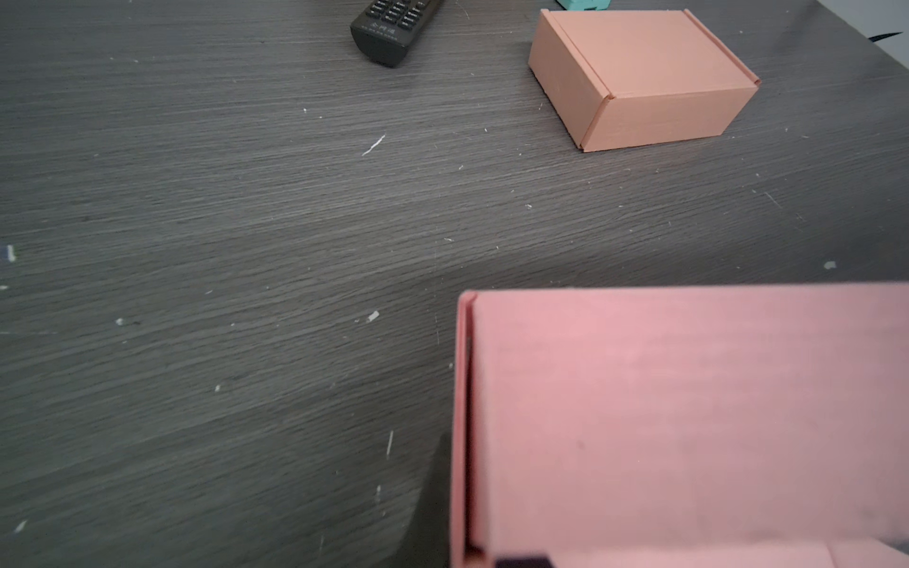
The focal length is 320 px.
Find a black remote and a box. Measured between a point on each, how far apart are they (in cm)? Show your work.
Black remote: at (389, 24), depth ≈ 24.5 cm
Box: at (642, 79), depth ≈ 22.5 cm
Difference in the image plane ≈ 19.0 cm
Depth difference = 24.5 − 22.5 = 2.0 cm
Straight-line distance = √(difference in the image plane² + depth difference²) = √(19.0² + 2.0²) = 19.1 cm
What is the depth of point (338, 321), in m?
0.164
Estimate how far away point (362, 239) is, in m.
0.187
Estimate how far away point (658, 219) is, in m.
0.226
